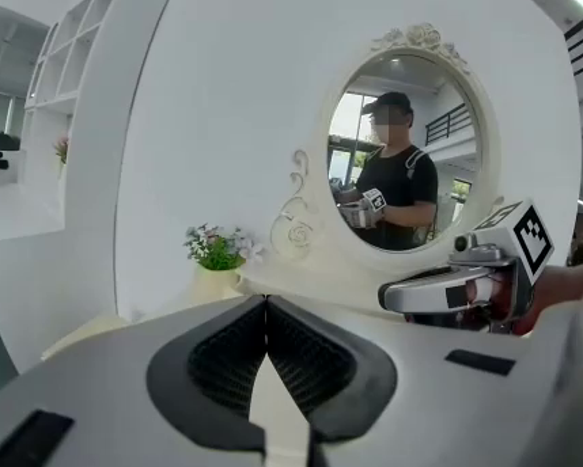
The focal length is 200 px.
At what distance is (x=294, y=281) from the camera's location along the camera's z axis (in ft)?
1.70

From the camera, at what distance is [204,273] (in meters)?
0.49

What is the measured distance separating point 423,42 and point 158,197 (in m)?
1.03

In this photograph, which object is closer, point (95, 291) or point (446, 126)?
point (446, 126)

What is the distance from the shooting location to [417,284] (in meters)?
0.17

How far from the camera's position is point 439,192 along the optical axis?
51.0cm

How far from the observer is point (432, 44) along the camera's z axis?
1.215 ft

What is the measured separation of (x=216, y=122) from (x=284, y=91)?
244mm

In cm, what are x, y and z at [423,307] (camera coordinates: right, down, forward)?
(11.1, 6.5, 16.1)

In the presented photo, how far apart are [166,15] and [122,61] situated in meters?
0.34

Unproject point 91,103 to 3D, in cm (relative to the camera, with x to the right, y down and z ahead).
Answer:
(-74.4, -45.2, 45.4)

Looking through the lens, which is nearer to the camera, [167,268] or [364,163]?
[364,163]

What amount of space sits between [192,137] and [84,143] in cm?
44.5

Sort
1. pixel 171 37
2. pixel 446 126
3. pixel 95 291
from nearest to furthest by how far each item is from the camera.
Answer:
1. pixel 446 126
2. pixel 171 37
3. pixel 95 291

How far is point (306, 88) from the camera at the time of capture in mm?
491

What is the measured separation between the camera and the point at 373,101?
1.583 feet

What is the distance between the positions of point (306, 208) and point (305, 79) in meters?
0.38

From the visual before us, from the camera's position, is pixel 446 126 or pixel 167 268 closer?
pixel 446 126

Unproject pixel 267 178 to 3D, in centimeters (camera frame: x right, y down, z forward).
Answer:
(-7.0, -15.9, 57.5)

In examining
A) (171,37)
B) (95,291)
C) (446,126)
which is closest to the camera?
(446,126)

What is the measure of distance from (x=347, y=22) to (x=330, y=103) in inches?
11.58

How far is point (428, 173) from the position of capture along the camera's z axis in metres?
0.51

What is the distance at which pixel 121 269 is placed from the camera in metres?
0.81
